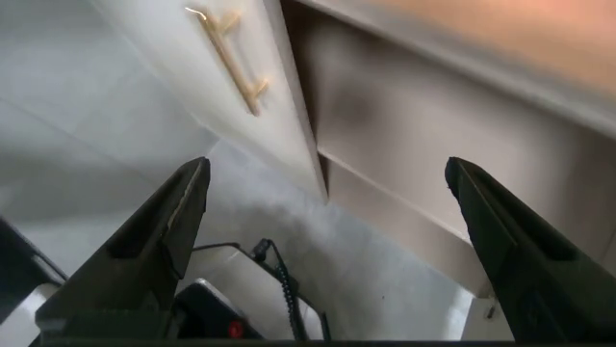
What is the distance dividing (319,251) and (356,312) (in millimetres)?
180

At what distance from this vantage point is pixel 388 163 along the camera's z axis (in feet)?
1.660

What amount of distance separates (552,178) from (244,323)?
0.574 m

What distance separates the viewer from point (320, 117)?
1.796 feet

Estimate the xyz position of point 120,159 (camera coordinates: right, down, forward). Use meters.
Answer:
(-0.432, -0.030, 0.725)

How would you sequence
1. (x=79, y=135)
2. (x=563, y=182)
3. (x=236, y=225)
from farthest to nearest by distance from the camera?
(x=236, y=225), (x=79, y=135), (x=563, y=182)

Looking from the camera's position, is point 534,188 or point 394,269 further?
point 394,269

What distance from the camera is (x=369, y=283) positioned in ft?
2.662

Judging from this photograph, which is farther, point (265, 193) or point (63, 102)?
point (265, 193)

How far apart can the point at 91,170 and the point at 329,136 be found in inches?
20.78

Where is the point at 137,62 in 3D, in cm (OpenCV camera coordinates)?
(-34.2, -22.1, 63.0)

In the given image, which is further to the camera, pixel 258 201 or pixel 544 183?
pixel 258 201

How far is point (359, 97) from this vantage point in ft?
1.772

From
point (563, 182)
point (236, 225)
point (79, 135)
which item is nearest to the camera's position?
point (563, 182)

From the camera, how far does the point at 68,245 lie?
73.2cm

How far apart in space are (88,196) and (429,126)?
0.728 m

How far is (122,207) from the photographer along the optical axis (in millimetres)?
801

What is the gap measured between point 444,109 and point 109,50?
0.602 metres

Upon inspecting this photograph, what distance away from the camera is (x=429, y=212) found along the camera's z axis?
475mm

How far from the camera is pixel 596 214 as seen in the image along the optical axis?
426mm

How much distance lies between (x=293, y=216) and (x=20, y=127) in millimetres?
611

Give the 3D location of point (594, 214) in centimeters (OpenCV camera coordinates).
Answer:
(38.6, 5.6, 42.6)

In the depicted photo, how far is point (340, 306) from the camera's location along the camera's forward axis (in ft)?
2.657
